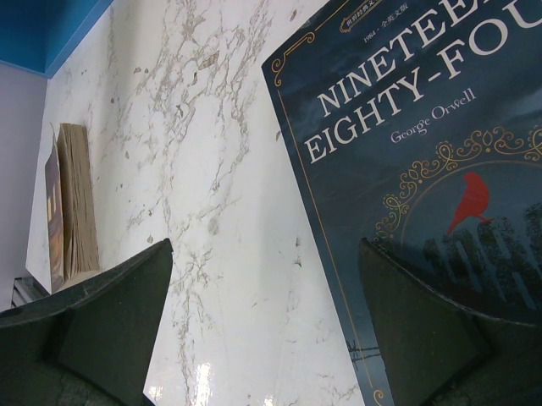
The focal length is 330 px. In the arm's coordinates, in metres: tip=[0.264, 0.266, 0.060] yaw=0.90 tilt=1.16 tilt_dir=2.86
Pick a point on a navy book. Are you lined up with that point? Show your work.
Navy book: pixel (407, 101)
Going straight down, the gripper lands at: (311, 250)
Error right in the image ~ 0.057 m
Error up in the image ~ 0.063 m
Image right, in the arm's axes = (cos(yaw), sin(yaw)) = (cos(0.90), sin(0.90)) = (0.622, 0.783)
Image up, in the arm's axes = (-sin(yaw), cos(yaw)) = (-0.783, 0.622)
Move = error right * image right + error up * image up = 0.057 * (0.622, 0.783) + 0.063 * (-0.783, 0.622) = (-0.014, 0.084) m
New position = tip + move = (0.264, 0.266) + (-0.014, 0.084) = (0.250, 0.350) m
Distance to move = sqrt((-0.014)**2 + 0.084**2) = 0.085 m
Lined up (within 0.02 m)? 0.085 >= 0.02, so no
